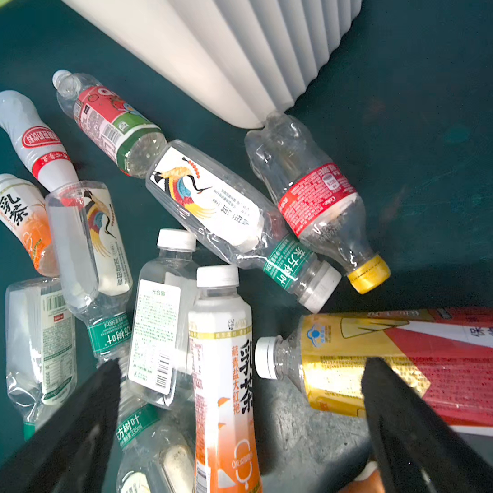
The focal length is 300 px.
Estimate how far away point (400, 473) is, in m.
0.077
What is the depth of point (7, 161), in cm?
51.1
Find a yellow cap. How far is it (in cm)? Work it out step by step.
Location: (374, 271)
Opposite edges: (353, 286), (386, 264)
Span in the image = sqrt((386 - 353)^2 + (286 - 264)^2) = 40 px
Real span ≈ 2.9 cm
Depth = focal length * real span / span in the image = 300 * 2.9 / 40 = 21.8 cm
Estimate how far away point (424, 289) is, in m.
0.251
